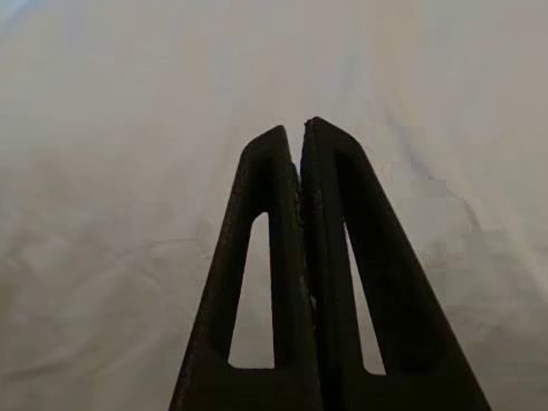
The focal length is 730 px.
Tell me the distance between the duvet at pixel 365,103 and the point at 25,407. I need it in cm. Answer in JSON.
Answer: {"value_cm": 33.2}
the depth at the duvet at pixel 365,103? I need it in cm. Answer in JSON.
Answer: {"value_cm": 49.3}
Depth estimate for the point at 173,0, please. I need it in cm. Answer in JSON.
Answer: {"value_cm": 54.8}
